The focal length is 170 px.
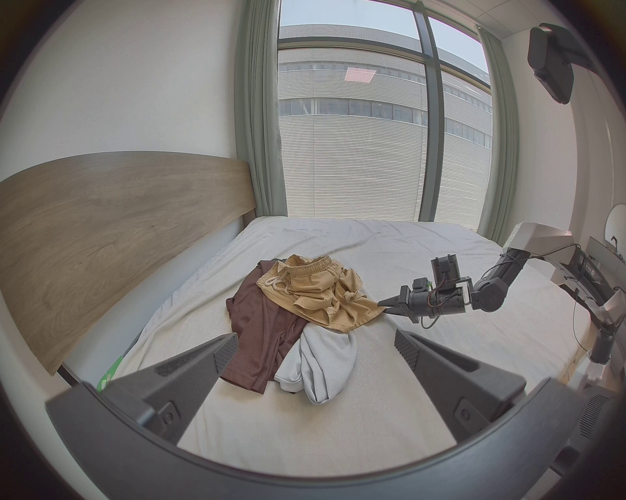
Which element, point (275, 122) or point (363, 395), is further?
point (275, 122)

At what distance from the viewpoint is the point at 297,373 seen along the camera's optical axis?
24.7cm

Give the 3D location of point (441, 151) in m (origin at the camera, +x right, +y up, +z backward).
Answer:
(1.147, 0.881, -1.145)

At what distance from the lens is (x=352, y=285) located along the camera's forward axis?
17.45 inches

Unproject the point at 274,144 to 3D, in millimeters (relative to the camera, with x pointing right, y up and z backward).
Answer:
(-292, 798, -1127)

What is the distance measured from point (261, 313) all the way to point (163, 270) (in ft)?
1.45

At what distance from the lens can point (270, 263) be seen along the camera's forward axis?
1.780 ft

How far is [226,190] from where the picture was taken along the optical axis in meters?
0.91

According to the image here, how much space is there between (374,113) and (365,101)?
0.430ft

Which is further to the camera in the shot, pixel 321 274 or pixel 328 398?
pixel 321 274

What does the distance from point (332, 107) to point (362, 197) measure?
0.83 metres

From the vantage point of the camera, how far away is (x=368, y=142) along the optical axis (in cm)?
126.3

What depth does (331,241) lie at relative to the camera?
90.5 centimetres

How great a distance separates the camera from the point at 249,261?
703mm

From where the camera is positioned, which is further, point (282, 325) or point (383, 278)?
point (383, 278)

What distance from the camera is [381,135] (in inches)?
48.72

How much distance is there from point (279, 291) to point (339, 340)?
19.3 cm

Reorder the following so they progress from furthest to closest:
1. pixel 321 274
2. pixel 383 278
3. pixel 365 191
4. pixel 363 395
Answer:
pixel 365 191 > pixel 383 278 > pixel 321 274 > pixel 363 395

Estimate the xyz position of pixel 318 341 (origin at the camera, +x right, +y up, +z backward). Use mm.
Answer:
(11, -191, -327)

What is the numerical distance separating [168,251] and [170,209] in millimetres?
157

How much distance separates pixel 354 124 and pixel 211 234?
4.549 ft

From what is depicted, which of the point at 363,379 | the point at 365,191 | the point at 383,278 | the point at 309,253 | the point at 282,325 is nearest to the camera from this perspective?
the point at 363,379

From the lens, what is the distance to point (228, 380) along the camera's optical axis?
0.792 feet
